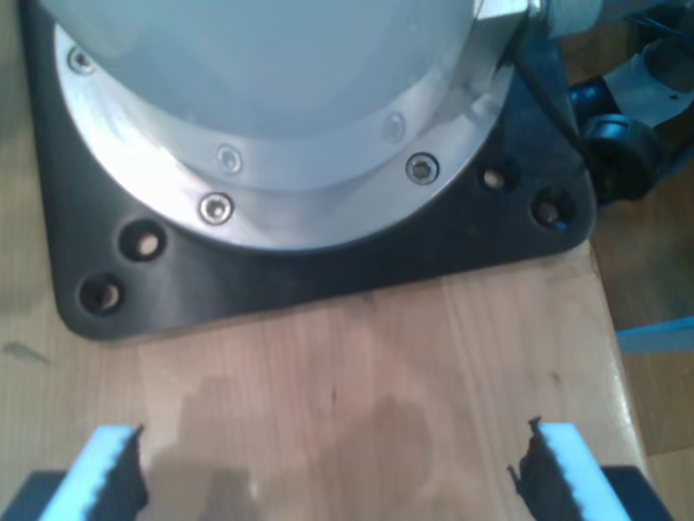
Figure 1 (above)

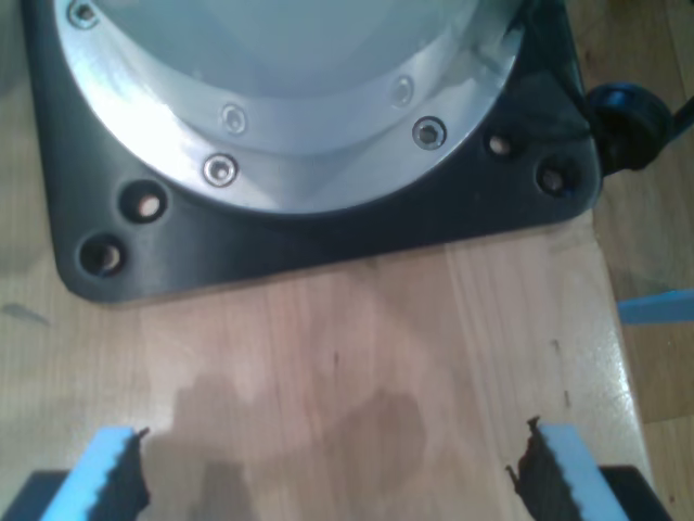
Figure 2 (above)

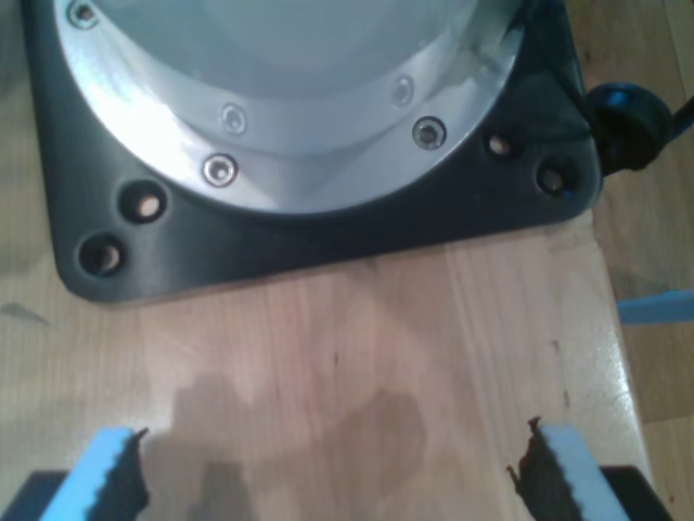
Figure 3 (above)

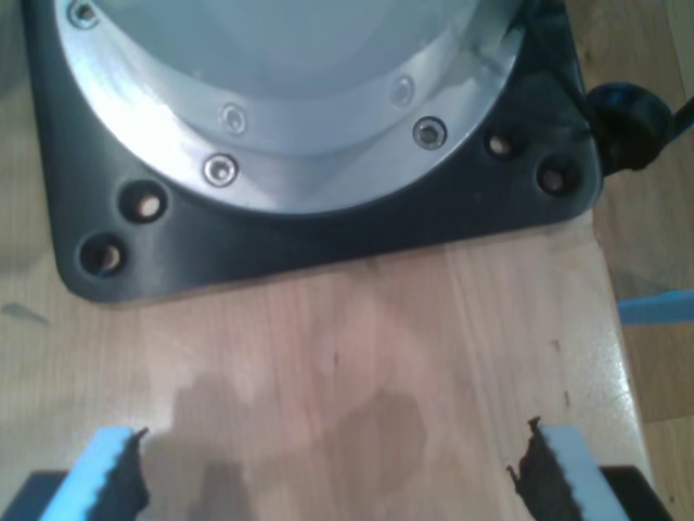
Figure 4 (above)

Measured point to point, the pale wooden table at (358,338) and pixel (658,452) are 36.1 inches apart.
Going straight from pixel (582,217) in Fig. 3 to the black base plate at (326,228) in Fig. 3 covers 2.8 inches.
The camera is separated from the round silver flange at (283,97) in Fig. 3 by 4.1 inches.
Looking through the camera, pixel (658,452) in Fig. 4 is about 37.2 inches away.
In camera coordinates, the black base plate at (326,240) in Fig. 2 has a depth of 6.4 inches.
